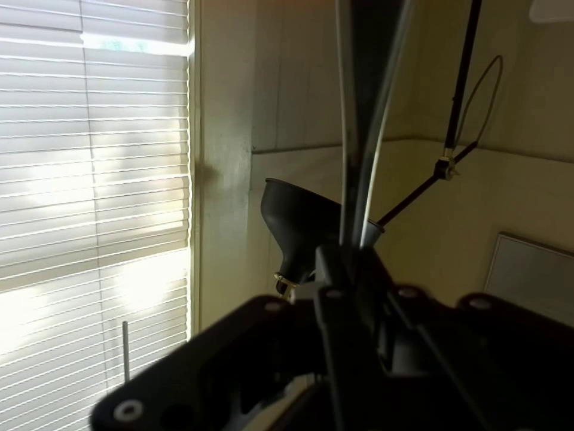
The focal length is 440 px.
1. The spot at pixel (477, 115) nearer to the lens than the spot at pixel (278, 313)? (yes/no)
No.
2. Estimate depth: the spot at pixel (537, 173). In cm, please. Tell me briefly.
It's roughly 105.1 centimetres from the lens.
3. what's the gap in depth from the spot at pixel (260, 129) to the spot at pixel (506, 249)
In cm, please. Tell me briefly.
Approximately 25.8 centimetres.
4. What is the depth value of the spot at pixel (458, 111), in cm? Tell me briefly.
98.8 centimetres.
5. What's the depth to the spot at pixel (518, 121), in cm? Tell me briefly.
It's about 105.7 centimetres away.
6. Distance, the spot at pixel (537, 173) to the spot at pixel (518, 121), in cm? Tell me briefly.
Around 12.9 centimetres, point to point.
